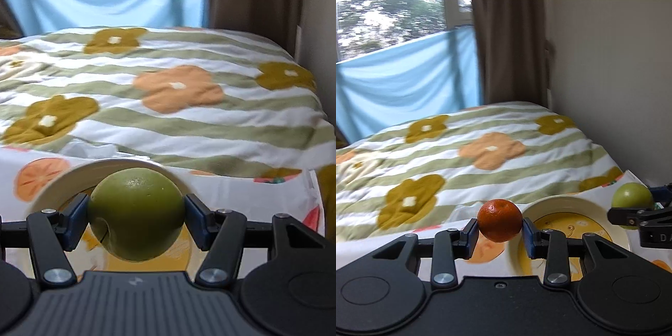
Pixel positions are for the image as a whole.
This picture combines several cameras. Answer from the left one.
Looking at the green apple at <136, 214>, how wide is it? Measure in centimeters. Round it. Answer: 5 centimeters.
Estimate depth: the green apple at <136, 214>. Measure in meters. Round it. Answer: 0.11 meters.
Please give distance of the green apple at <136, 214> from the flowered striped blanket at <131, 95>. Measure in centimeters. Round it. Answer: 70 centimeters.
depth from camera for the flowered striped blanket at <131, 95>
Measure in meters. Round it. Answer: 0.80 meters.
